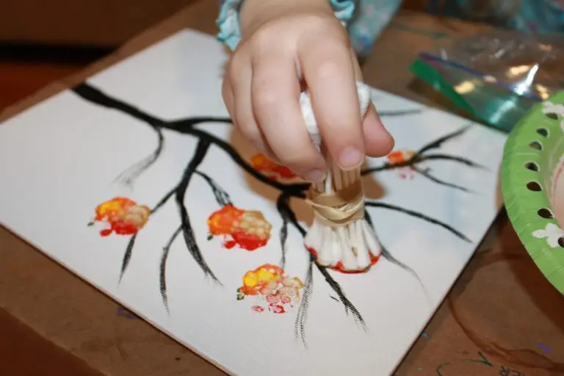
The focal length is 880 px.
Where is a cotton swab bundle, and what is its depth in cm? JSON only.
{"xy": [339, 207], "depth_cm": 32.5}
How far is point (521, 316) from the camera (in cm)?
33.1
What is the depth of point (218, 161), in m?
0.402
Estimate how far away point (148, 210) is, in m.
0.374
